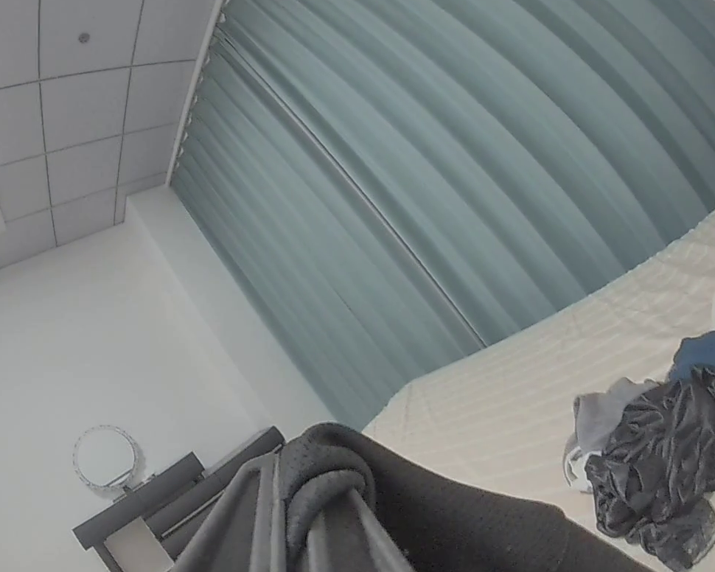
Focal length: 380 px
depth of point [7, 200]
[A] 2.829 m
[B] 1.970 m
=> B
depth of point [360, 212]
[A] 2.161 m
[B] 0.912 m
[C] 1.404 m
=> A
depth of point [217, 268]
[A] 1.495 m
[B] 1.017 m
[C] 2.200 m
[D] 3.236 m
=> D
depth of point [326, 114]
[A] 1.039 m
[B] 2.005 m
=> B
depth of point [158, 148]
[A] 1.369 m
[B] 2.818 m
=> B
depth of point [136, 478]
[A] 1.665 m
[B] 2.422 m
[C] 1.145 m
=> B
